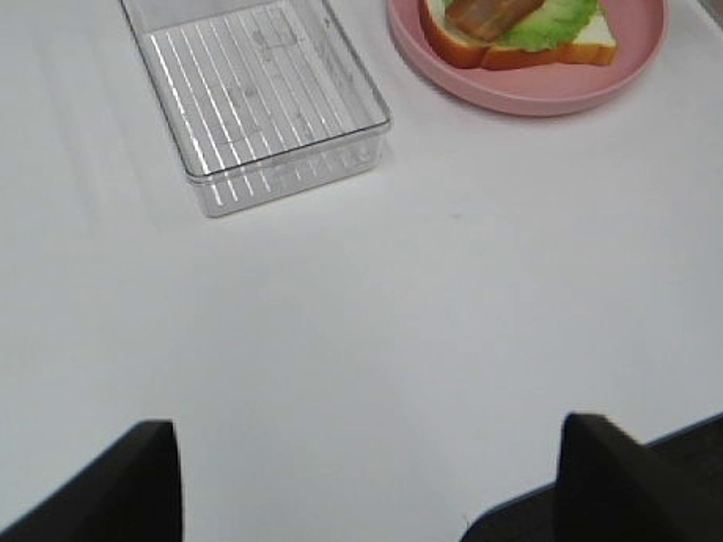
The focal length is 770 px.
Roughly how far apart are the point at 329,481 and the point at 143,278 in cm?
16.8

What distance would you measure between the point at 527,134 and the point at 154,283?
27.3 cm

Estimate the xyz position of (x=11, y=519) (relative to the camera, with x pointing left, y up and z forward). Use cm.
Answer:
(17.7, -12.6, 39.9)

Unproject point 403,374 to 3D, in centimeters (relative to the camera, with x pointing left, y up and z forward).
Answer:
(-2.4, -6.0, 44.9)

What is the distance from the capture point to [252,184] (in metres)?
0.48

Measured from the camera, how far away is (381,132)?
483 millimetres

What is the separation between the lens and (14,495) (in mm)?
405

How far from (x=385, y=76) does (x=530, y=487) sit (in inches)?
12.07

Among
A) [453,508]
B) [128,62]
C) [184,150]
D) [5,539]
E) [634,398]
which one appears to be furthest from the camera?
[128,62]

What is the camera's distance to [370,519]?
1.333ft

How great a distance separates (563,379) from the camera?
1.485 feet

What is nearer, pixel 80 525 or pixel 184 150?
pixel 80 525

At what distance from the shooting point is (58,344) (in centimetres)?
44.9

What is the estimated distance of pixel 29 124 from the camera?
1.730 feet

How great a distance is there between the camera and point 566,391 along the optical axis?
44.9 cm

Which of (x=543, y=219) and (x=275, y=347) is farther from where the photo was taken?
(x=543, y=219)

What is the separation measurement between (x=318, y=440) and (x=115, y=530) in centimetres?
34.1

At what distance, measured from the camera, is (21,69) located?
552mm

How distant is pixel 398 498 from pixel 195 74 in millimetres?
330

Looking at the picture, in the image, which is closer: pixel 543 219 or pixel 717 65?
pixel 543 219

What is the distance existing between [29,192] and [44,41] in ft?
0.44

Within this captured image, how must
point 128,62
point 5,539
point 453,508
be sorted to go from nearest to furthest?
1. point 5,539
2. point 453,508
3. point 128,62

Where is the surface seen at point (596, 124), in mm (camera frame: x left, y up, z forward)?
(-167, 104, 552)
